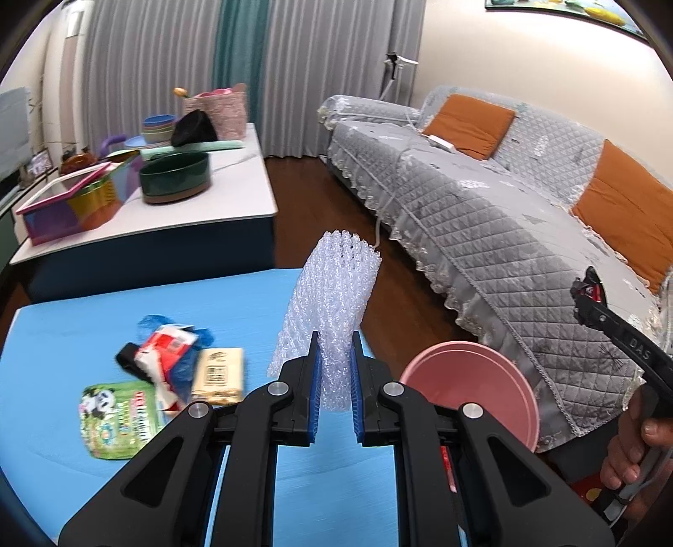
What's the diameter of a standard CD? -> A standard CD is 120 mm in diameter.
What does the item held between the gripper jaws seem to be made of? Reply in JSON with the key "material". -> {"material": "bubble wrap"}
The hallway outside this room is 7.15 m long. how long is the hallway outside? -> The hallway outside is 7.15 m long.
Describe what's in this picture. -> A gripper holds a piece of bubble wrap over a blue-topped table with a few packets on it, with a pink bucket, a grey quilted sofa with orange cushions and a cluttered white table around it.
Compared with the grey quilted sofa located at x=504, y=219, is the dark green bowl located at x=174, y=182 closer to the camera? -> yes
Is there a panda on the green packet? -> Yes, there is.
